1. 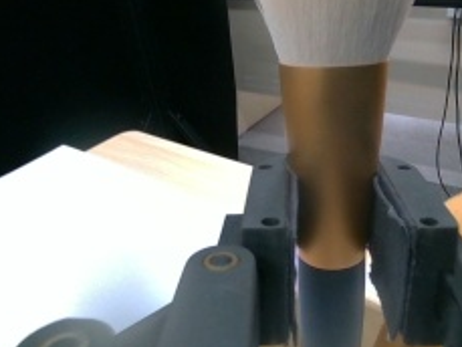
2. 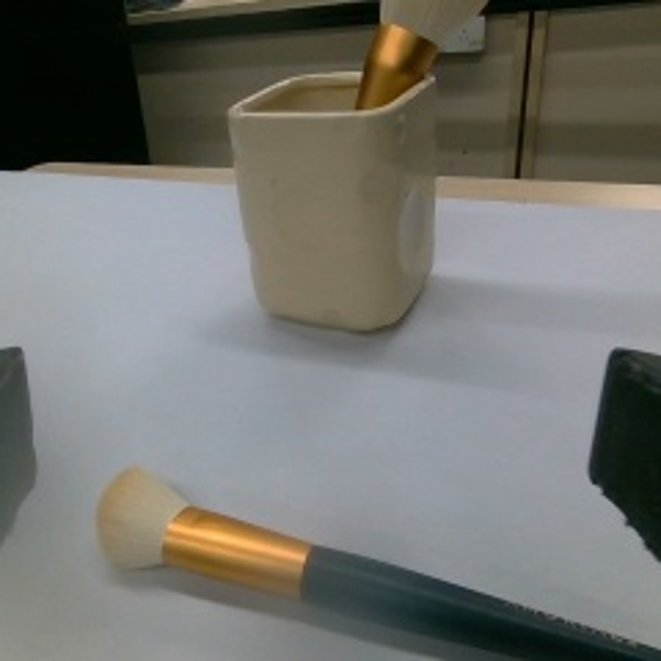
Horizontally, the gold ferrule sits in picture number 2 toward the left.
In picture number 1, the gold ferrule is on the right.
